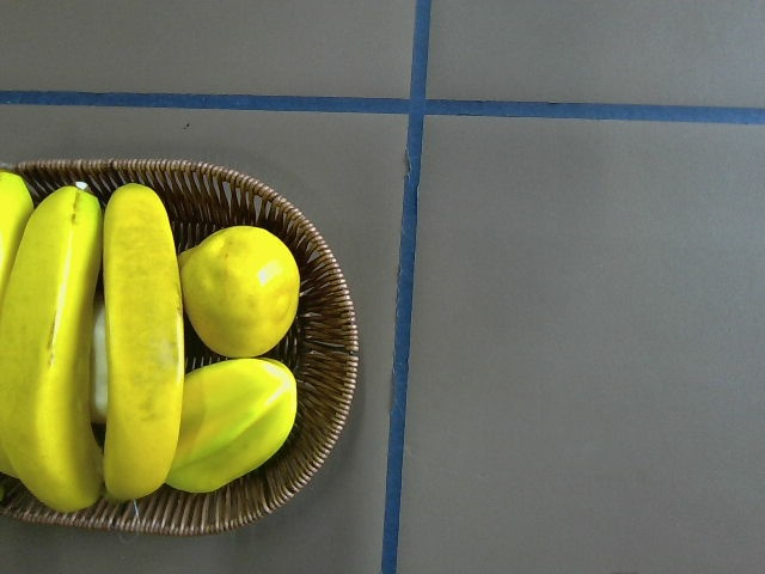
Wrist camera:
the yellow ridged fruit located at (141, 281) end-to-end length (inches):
7
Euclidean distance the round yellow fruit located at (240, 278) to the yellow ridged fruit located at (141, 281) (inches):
2
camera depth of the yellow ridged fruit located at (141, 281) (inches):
12
